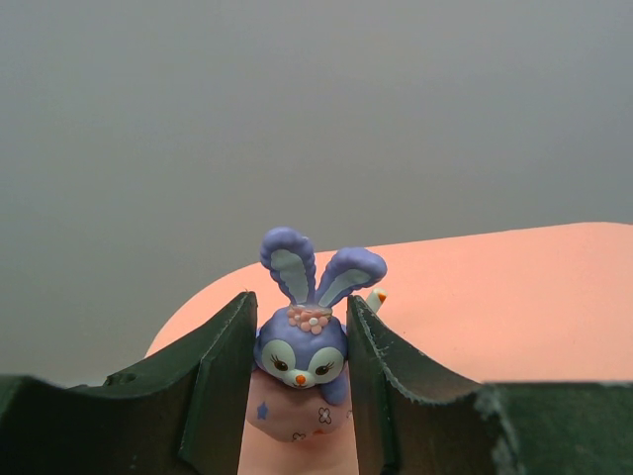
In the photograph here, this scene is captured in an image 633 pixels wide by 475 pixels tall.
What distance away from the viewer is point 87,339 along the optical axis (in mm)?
514

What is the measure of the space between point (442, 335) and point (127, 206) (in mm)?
354

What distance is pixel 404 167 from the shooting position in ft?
1.477

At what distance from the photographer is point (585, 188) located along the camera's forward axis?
0.525 m

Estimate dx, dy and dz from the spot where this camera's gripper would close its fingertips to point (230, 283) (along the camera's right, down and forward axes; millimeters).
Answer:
(-49, 2, 90)

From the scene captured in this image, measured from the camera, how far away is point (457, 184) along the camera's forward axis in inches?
18.87

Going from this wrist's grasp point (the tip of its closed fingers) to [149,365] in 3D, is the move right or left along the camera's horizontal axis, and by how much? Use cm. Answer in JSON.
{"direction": "left", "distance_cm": 2.8}

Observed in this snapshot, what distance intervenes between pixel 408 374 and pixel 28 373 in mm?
642

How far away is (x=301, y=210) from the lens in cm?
45.7

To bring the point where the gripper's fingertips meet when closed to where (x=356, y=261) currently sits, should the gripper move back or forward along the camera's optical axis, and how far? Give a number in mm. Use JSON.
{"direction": "back", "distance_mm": 33}

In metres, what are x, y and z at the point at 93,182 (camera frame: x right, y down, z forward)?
(-0.234, -0.059, 0.390)

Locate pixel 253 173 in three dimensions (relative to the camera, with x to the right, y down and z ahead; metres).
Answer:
(-0.075, -0.073, 0.418)

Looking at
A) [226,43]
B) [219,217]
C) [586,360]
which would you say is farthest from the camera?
[219,217]

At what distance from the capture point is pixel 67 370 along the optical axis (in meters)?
0.541

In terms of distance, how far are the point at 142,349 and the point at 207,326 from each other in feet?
1.666

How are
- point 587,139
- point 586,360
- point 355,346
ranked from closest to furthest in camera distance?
point 355,346 → point 586,360 → point 587,139

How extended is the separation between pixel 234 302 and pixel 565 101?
472mm

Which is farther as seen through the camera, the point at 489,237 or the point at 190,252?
the point at 190,252

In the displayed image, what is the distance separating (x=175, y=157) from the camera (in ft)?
1.284

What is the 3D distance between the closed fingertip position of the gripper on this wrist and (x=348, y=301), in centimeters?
2.2

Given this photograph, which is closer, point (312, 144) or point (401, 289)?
point (401, 289)

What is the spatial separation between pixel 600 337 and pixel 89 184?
0.445 m

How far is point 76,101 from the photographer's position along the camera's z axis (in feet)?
1.132

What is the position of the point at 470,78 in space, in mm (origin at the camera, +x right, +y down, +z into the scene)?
(155, -170, 402)

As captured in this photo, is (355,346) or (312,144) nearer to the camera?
(355,346)

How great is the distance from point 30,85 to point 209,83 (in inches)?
5.96

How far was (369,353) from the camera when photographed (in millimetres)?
90
